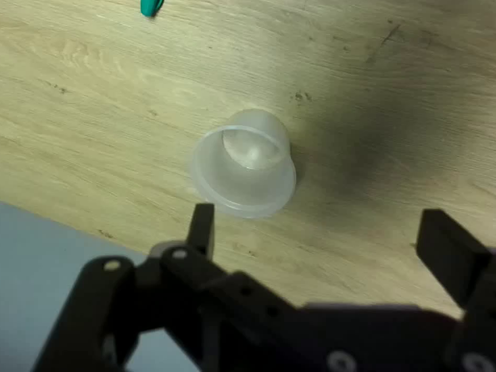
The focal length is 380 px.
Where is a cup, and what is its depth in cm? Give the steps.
Location: (244, 179)
Edges: (204, 198), (289, 139)
Apparent size = sqrt((289 - 204)^2 + (198 - 139)^2) = 103 px
Real size: about 11.7 cm
Distance = focal length * real size / apparent size = 380 * 11.7 / 103 = 43.2 cm
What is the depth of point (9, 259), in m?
0.980
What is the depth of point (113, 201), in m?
0.568
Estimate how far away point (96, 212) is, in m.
0.589
